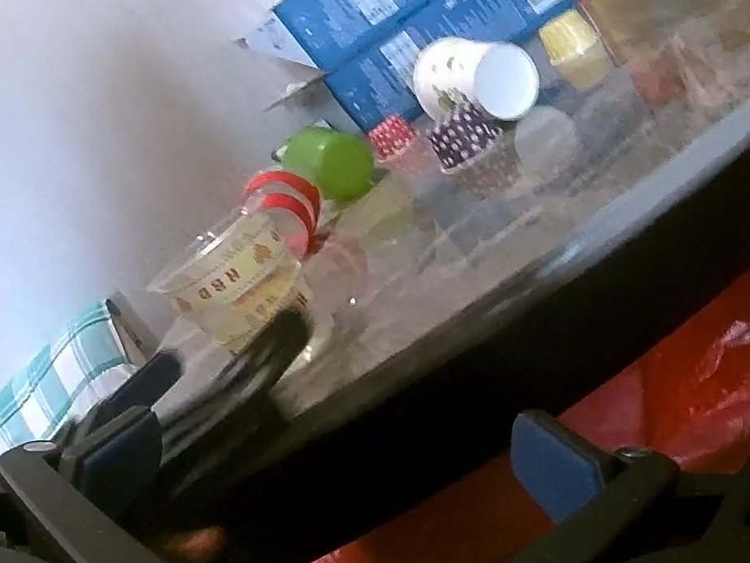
depth from camera for the white paper cup at [499, 77]
(Unit: cm) Digits only. -> 35.8
Does the green cup at [337, 161] fit in 11 centimetres of space side to side? True or false? -> True
